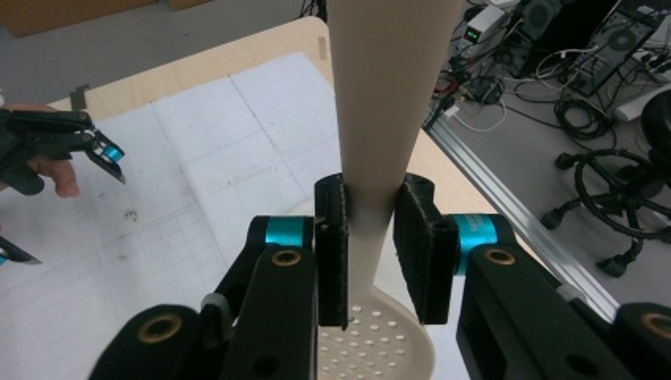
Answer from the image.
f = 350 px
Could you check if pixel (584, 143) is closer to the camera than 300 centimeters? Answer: Yes
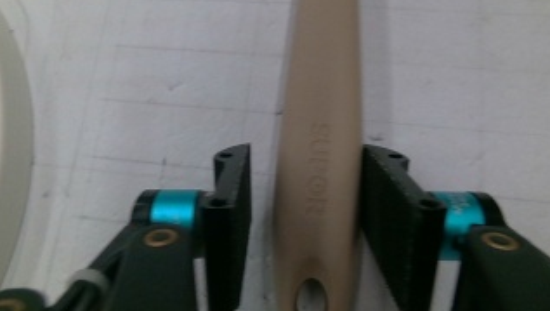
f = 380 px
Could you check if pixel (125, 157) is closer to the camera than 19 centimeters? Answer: Yes
